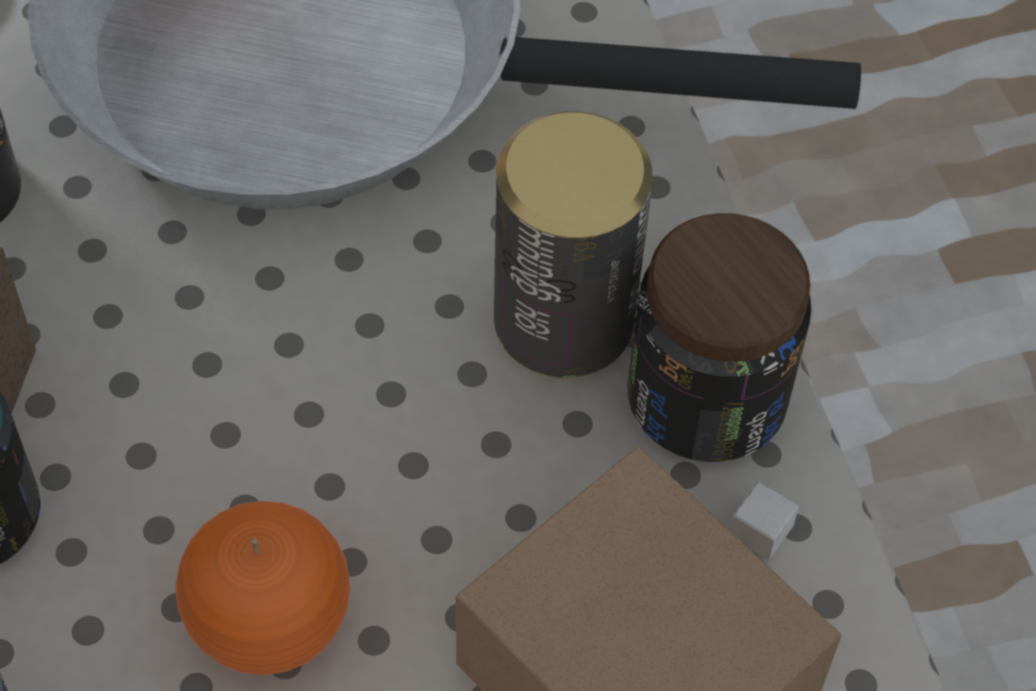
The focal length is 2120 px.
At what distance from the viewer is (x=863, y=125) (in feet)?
6.676

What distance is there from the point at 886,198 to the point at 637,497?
1.178m

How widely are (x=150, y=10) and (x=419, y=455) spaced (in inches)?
11.56

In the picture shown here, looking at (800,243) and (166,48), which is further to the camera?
(800,243)

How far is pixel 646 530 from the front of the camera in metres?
0.860

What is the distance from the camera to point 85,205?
1024mm

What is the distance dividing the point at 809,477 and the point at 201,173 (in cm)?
32.8

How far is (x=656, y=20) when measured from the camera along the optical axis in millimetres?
2099

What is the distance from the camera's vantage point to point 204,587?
0.854 meters

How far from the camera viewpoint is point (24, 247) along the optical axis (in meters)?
1.011

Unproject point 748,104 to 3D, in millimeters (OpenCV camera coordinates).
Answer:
(222, -232, 2046)

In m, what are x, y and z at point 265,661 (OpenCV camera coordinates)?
(-0.103, 0.128, 0.860)

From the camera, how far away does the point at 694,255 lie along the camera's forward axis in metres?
0.894

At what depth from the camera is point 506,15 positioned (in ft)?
3.419

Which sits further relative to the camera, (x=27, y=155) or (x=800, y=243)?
(x=800, y=243)

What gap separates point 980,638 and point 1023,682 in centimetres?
5.0

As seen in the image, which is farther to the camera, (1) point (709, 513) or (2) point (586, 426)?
(2) point (586, 426)
